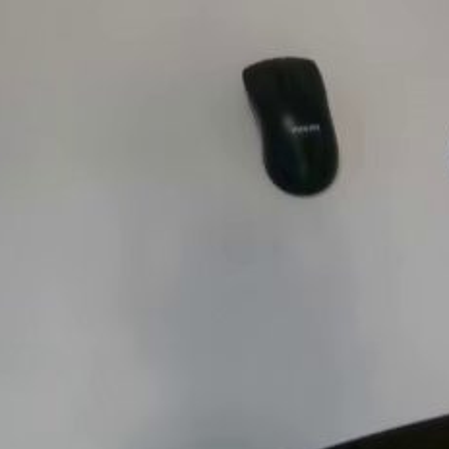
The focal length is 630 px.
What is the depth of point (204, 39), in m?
0.518
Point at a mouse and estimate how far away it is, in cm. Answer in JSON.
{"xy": [285, 86], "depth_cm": 46.0}
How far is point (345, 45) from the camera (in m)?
0.517
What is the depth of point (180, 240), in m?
0.437
